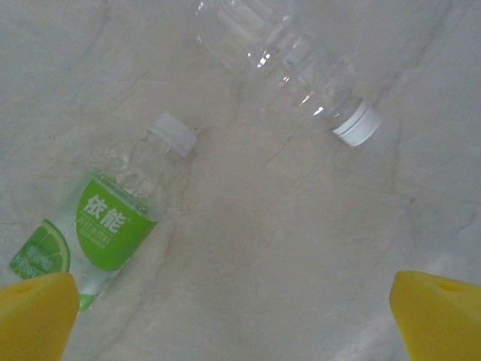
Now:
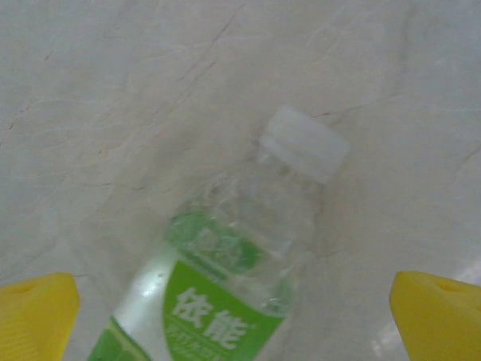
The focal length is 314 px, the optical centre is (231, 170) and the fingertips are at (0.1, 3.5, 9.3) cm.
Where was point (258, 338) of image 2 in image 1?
[131, 227]
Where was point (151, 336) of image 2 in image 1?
[67, 224]
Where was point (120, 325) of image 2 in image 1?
[49, 220]
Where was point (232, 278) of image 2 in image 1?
[121, 191]
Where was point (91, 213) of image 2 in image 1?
[34, 178]
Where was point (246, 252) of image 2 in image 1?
[132, 181]
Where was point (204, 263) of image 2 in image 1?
[107, 182]
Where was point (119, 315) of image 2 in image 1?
[50, 216]
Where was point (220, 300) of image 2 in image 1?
[112, 203]
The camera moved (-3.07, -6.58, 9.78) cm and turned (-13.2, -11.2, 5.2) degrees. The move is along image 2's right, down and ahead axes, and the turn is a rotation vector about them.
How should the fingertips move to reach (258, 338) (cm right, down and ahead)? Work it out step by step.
In image 1: (131, 227)
Lens distortion: small
Corrected for the turn = (131, 227) rotated by (13.2, 11.2, -5.2) degrees = (199, 159)
Shift in y = 159 - 338 = -179 px
Pixels from centre = 159 - 170 = -11 px
Depth = (focal length × move down - pixels from centre × move ahead) / shift = (314 × (-6.58) - (-11) × 9.78) / (-179) = (-2066.12 - (-107.58)) / (-179) = -1958.54 / (-179) = 10.9 cm
Right of the camera = (x - centre x) × depth / focal length = (258 - 231) × 10.9 / 314 = 0.9 cm
Down from the camera = (y - centre y) × depth / focal length = (338 - 170) × 10.9 / 314 = 5.8 cm
From the fingertips = (right, down, depth) - fingertips = (0.9, 5.8, 10.9) - (0.1, 3.5, 9.3) = (0.8, 2.3, 1.6) cm
Between the fingers? no
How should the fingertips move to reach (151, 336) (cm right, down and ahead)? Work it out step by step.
In image 1: (67, 224)
Lens distortion: small
Corrected for the turn = (67, 224) rotated by (13.2, 11.2, -5.2) degrees = (143, 160)
Shift in y = 160 - 336 = -176 px
Pixels from centre = 160 - 170 = -10 px
Depth = (focal length × move down - pixels from centre × move ahead) / shift = (314 × (-6.58) - (-10) × 9.78) / (-176) = (-2066.12 - (-97.8)) / (-176) = -1968.32 / (-176) = 11.2 cm
Right of the camera = (x - centre x) × depth / focal length = (151 - 231) × 11.2 / 314 = -2.9 cm
Down from the camera = (y - centre y) × depth / focal length = (336 - 170) × 11.2 / 314 = 5.9 cm
From the fingertips = (right, down, depth) - fingertips = (-2.9, 5.9, 11.2) - (0.1, 3.5, 9.3) = (-3.0, 2.4, 1.9) cm
Between the fingers? no
